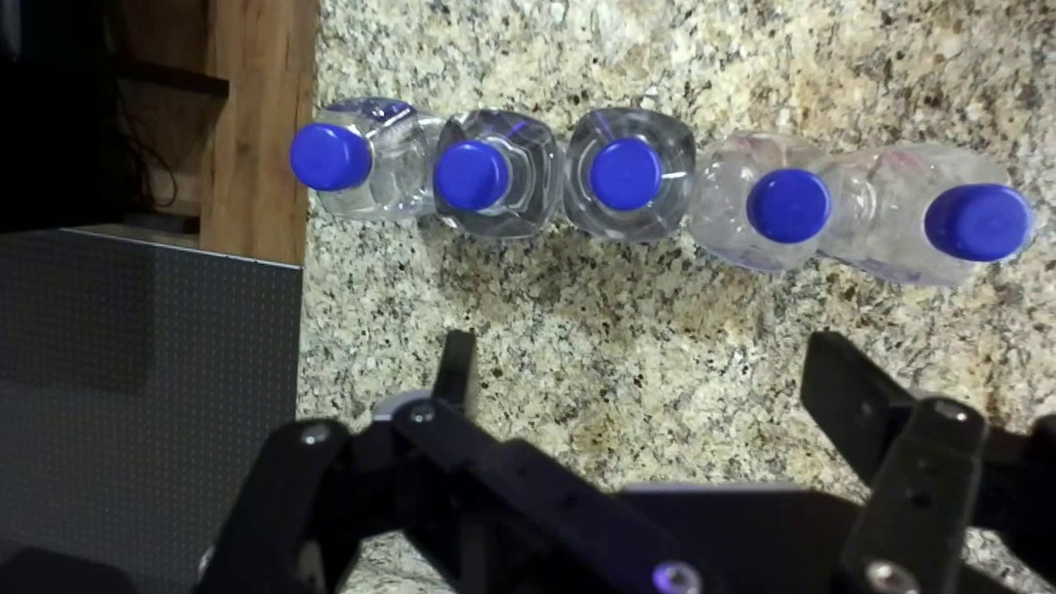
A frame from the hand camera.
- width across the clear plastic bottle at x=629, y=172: 6 cm
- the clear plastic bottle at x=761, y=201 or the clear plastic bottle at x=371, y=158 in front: the clear plastic bottle at x=761, y=201
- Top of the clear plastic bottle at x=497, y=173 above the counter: 18 cm
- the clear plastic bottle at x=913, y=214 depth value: 25 cm
